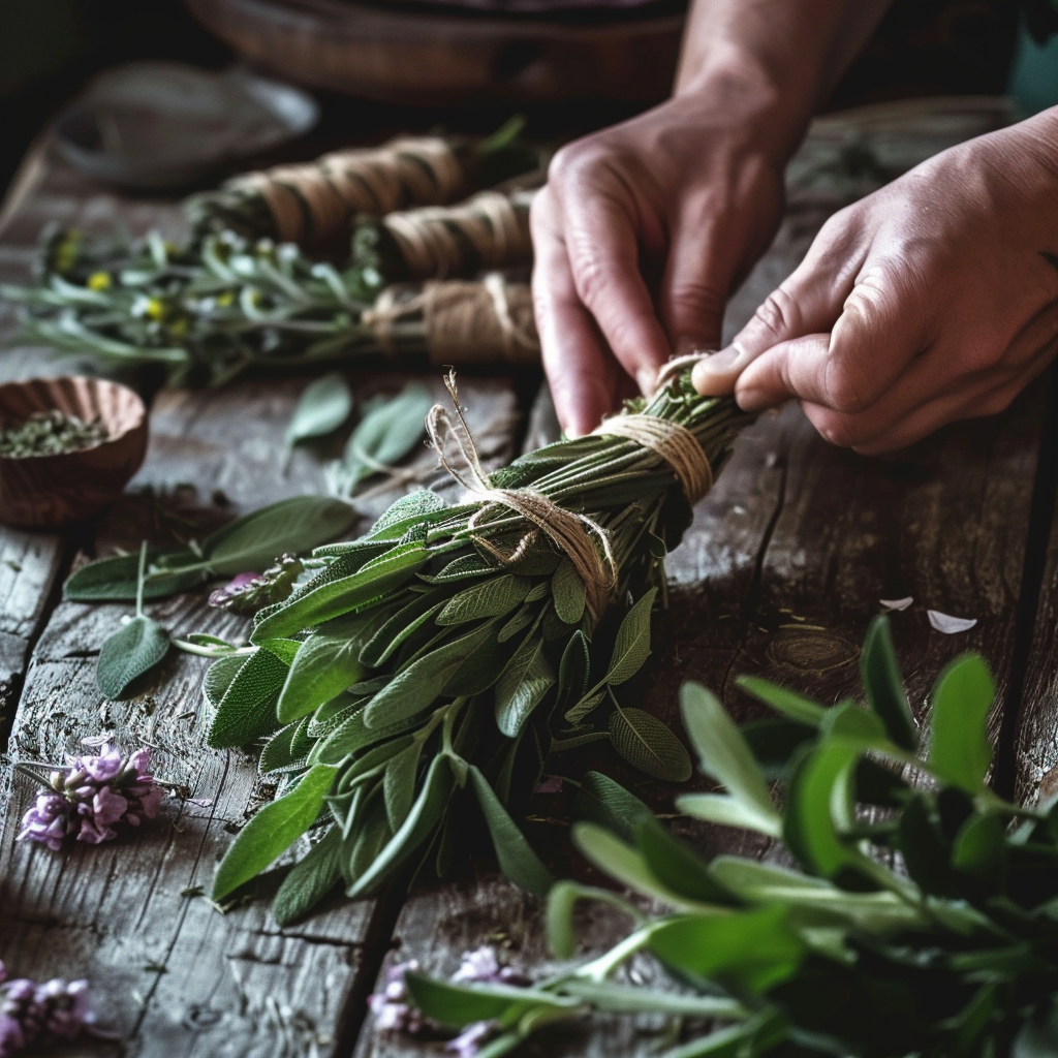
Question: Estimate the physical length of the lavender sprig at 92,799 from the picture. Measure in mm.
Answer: Roughly 45 mm

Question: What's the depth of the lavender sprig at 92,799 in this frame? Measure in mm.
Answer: Roughly 609 mm

